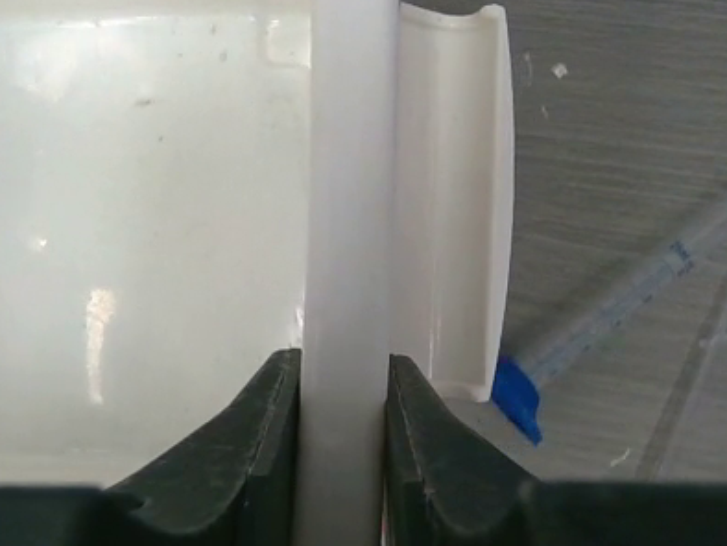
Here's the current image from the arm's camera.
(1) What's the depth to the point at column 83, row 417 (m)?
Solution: Around 0.297 m
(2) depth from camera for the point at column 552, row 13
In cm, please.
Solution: Around 40.6 cm
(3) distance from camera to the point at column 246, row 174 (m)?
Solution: Around 0.301 m
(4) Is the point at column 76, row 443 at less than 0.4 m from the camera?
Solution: Yes
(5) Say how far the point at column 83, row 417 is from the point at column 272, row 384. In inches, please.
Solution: Around 8.2 in
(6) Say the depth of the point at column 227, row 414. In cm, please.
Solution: Around 10.6 cm
